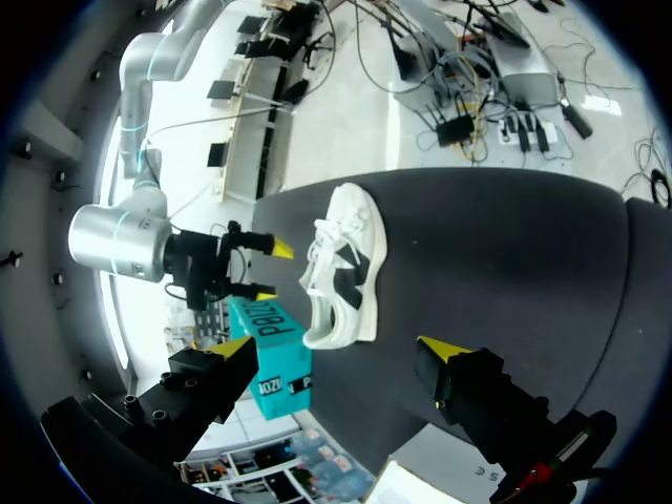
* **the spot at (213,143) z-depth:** 91.3 in.
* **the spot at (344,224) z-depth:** 13.3 in.
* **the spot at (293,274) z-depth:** 25.4 in.
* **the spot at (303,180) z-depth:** 85.7 in.
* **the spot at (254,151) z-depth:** 117.6 in.
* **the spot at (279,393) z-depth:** 20.6 in.
